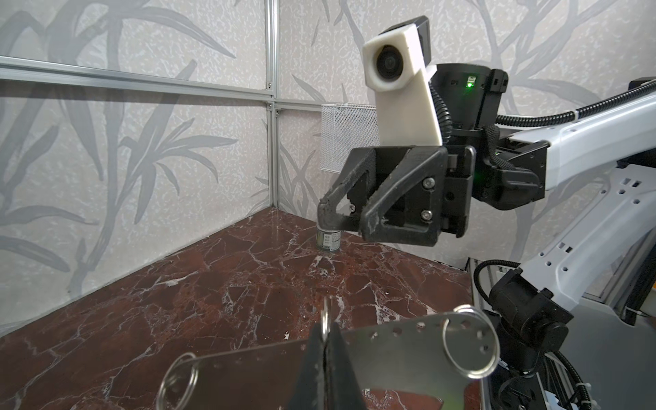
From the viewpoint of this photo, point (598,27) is 457 mm away.
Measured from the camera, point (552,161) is 239 mm away.
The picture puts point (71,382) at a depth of 328 mm.
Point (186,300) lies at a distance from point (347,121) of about 606 mm.
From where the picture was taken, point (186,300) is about 471 mm away.
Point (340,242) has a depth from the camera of 686 mm.
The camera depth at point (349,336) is 95 mm.
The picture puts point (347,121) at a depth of 719 mm.
